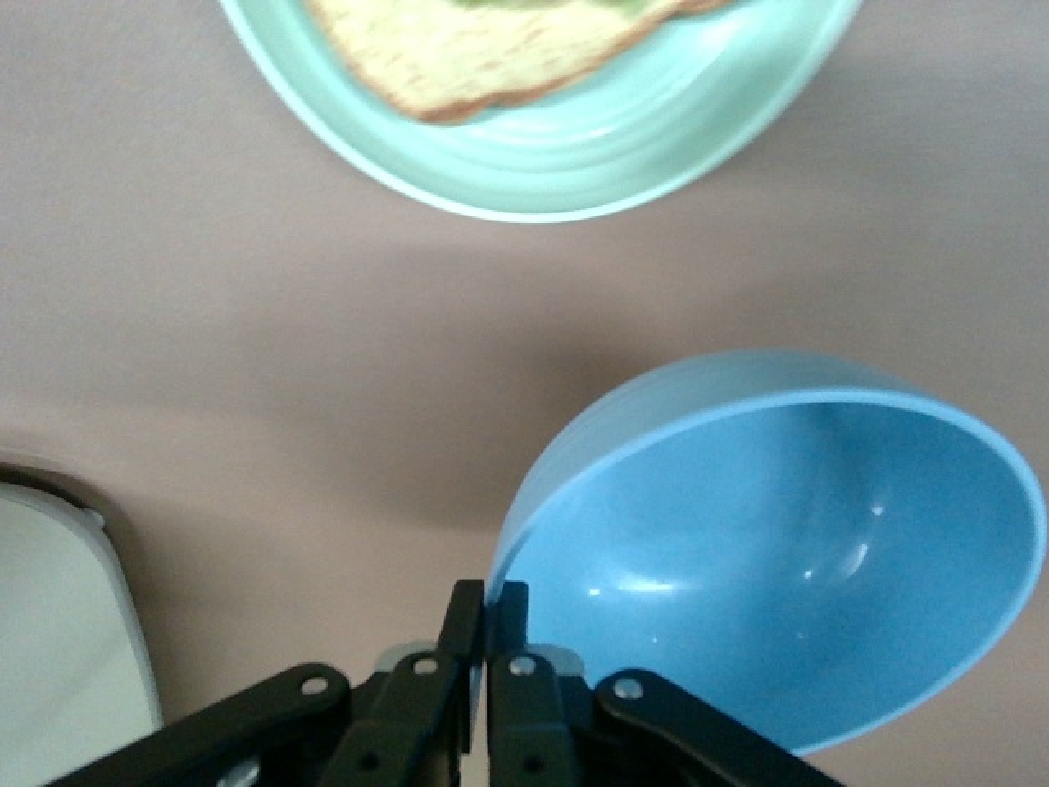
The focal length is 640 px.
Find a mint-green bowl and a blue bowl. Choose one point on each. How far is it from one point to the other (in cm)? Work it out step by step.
Mint-green bowl: pixel (617, 140), depth: about 21.6 cm
Blue bowl: pixel (781, 532), depth: about 19.8 cm
Difference in the image plane: about 13.9 cm
Depth difference = 21.6 - 19.8 = 1.8 cm
Distance = sqrt(difference in the image plane^2 + depth difference^2) = sqrt(13.9^2 + 1.8^2) = 14.0 cm
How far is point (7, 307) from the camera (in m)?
0.261
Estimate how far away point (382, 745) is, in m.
0.089
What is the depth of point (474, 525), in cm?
30.3
